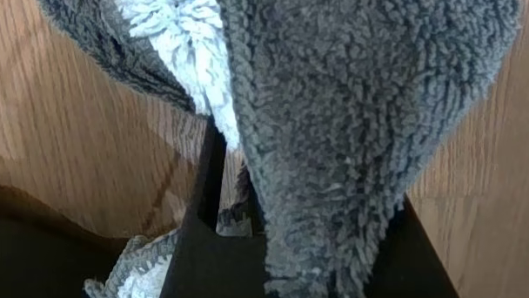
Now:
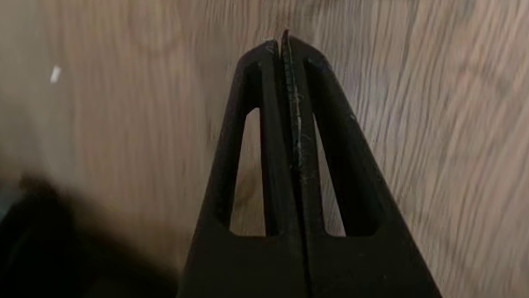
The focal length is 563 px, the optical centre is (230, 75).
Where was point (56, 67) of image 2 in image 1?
out of view
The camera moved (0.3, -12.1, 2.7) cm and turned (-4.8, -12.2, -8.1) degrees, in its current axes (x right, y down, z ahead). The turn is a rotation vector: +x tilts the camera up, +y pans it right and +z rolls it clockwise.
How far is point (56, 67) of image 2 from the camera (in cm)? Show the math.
Match in image 1: out of view, so can't triangulate
Estimated depth ~ 46.4 cm
